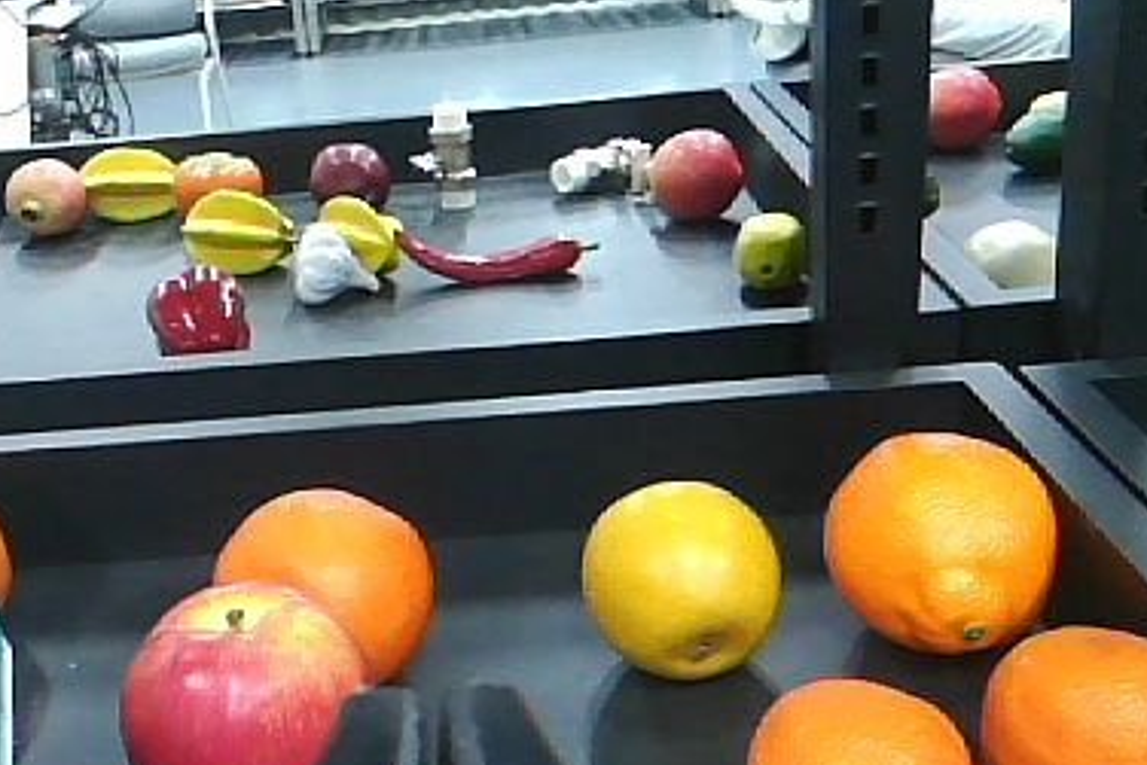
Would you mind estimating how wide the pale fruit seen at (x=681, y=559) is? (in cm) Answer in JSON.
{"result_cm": 8.2}

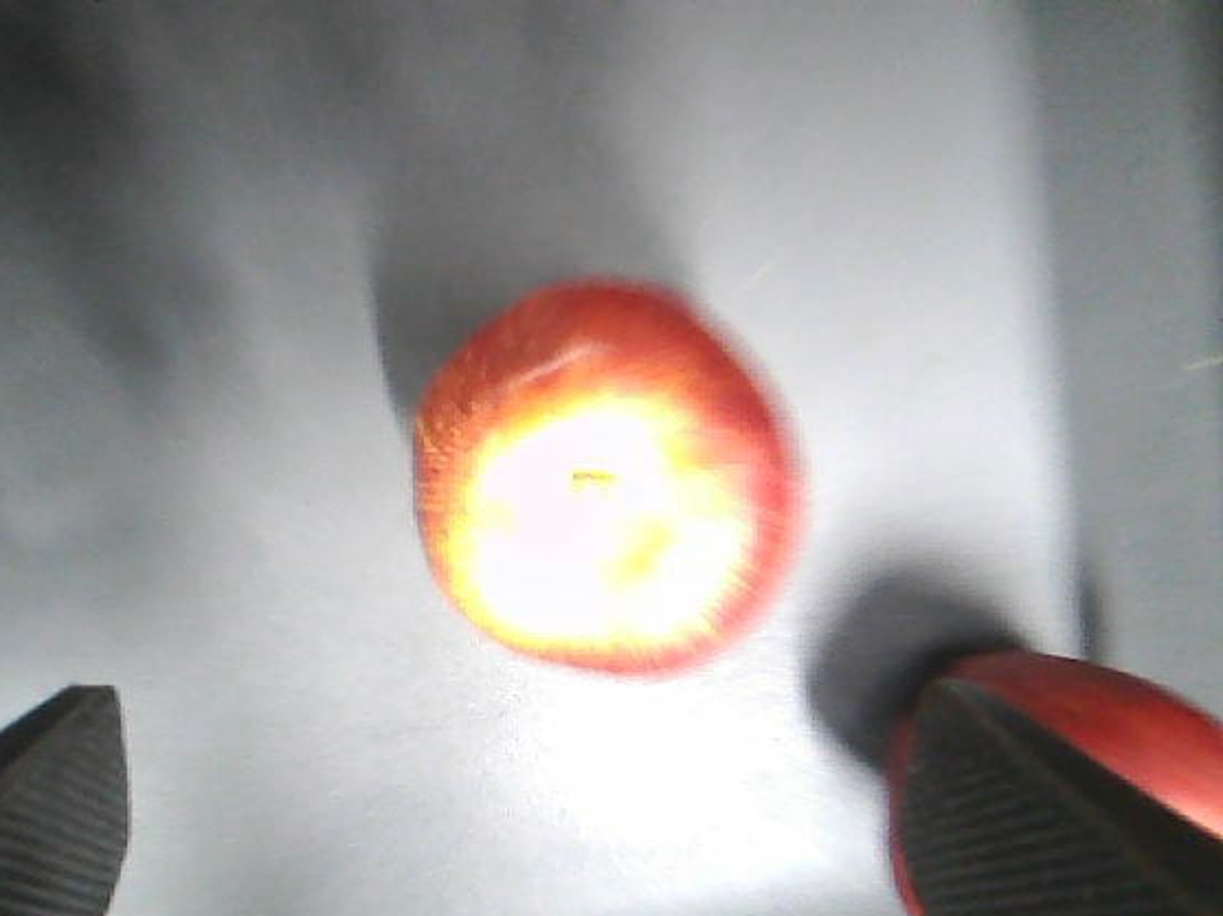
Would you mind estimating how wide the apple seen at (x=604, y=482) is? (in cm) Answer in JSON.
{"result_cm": 6.4}

